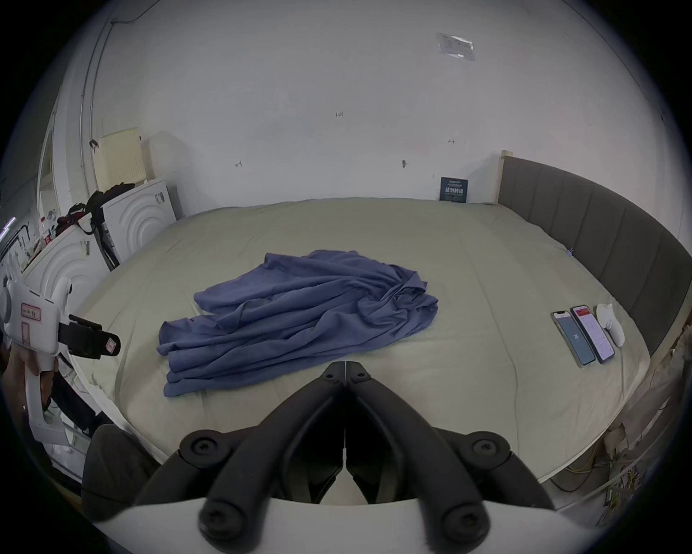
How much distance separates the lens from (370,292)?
34.8 centimetres

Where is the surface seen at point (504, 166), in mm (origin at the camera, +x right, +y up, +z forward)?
(875, 612, 800)

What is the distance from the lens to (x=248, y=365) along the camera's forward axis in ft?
0.806

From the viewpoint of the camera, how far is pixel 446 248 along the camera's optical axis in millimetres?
511

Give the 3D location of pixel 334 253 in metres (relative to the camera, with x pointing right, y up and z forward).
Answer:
(-0.026, 0.055, 0.460)

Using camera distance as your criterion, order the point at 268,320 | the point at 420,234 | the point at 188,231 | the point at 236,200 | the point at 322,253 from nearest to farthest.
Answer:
the point at 268,320 → the point at 322,253 → the point at 420,234 → the point at 188,231 → the point at 236,200

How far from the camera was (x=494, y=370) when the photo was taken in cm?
22.8

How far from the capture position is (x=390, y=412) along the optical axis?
0.212ft

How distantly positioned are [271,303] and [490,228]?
75.3cm

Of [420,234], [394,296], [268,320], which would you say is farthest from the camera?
[420,234]

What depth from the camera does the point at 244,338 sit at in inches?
10.65

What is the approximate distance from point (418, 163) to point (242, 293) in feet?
3.527

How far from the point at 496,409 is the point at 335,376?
0.253 metres

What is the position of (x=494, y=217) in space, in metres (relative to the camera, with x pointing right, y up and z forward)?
(0.644, 0.259, 0.715)

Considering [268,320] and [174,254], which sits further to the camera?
[174,254]

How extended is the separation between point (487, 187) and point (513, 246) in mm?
722

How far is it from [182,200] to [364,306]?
5.481 feet

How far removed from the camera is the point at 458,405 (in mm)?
200

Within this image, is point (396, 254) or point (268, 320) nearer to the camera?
point (268, 320)

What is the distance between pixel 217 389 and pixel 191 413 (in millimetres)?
57

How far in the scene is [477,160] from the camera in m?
0.893

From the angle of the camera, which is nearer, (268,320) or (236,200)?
(268,320)

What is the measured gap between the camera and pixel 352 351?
27.7 cm
